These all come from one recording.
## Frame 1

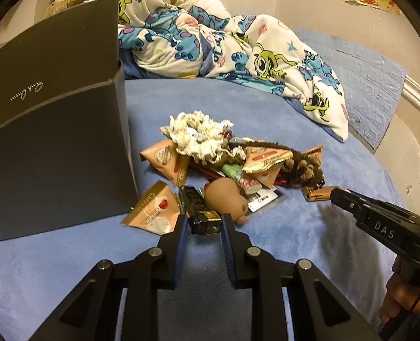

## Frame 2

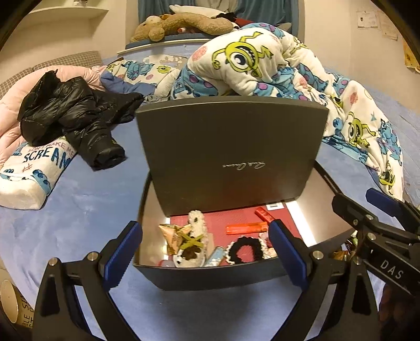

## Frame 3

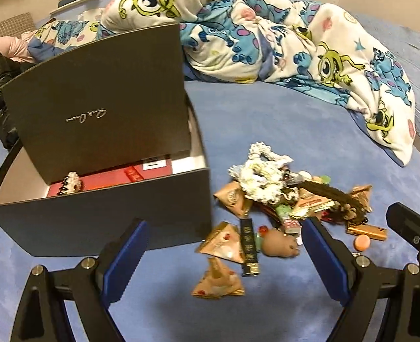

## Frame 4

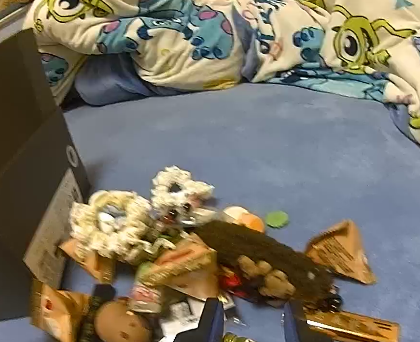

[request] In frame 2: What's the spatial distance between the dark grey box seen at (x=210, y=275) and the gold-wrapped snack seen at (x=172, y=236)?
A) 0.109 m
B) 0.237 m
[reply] A
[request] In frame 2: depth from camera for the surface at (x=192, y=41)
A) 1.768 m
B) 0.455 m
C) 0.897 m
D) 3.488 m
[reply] C
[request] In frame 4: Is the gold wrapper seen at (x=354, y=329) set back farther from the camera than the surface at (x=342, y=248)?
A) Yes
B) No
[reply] B
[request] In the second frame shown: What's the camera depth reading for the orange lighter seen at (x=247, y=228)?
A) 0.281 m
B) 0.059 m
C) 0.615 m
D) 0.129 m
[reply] A
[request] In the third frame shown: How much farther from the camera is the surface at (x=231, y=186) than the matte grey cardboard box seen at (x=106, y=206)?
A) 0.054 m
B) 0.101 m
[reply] B
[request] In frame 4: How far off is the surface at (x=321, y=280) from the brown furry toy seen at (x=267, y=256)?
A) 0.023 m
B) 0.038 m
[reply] B
